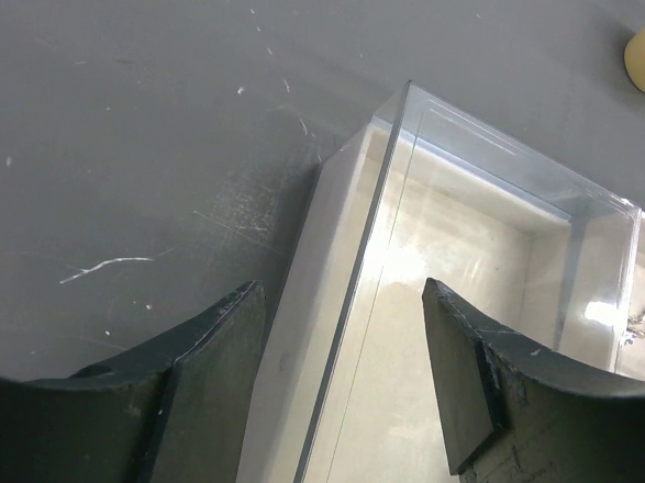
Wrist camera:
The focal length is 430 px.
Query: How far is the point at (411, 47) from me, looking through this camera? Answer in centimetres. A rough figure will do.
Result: 30 cm
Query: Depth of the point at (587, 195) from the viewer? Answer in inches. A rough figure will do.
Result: 8 in
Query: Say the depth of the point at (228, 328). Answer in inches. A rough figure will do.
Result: 4 in
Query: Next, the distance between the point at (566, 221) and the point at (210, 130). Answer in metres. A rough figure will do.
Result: 0.20 m
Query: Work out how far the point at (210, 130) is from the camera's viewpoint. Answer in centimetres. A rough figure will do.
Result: 24 cm
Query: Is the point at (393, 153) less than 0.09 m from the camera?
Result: no
